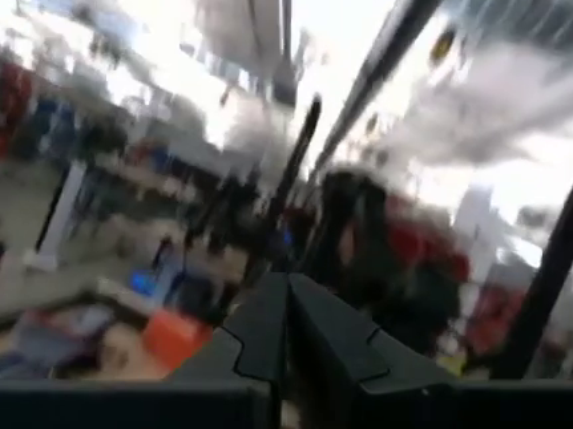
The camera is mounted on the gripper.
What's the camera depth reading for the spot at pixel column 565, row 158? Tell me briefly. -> It's 3.08 m away.
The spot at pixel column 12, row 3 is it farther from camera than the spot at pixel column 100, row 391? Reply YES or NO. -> YES.
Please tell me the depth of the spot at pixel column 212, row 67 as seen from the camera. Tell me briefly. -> 3.68 m from the camera.
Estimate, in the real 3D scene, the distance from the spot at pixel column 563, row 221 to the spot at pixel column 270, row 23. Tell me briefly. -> Straight line: 3.07 m.
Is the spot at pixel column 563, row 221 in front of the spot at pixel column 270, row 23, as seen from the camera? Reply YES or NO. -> YES.
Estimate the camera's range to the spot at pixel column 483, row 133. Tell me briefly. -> Roughly 3.15 m.
